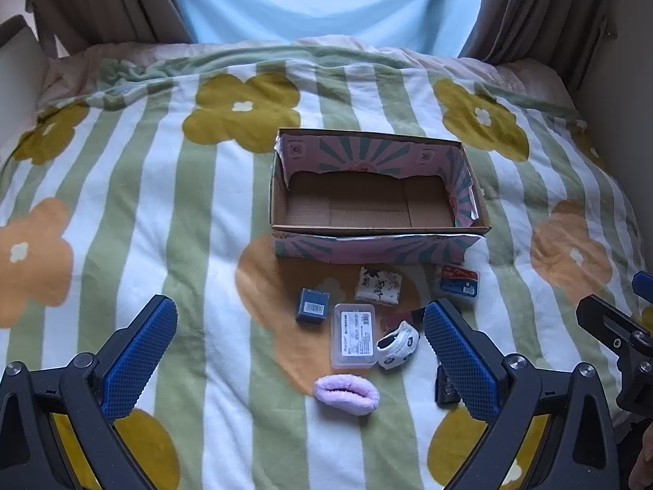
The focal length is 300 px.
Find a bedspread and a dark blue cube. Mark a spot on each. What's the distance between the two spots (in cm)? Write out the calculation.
Bedspread: at (134, 220), depth ≈ 49.3 cm
Dark blue cube: at (313, 305), depth ≈ 41.7 cm
Difference in the image plane ≈ 35.3 cm
Depth difference = 49.3 - 41.7 = 7.6 cm
Straight-line distance = sqrt(difference in the image plane^2 + depth difference^2) = sqrt(35.3^2 + 7.6^2) = 36.1 cm
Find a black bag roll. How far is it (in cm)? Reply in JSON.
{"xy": [444, 389], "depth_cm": 32.3}
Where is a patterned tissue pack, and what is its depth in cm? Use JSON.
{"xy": [378, 286], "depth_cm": 43.5}
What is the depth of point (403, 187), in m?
0.529
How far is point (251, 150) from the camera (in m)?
0.578
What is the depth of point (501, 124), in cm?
59.4
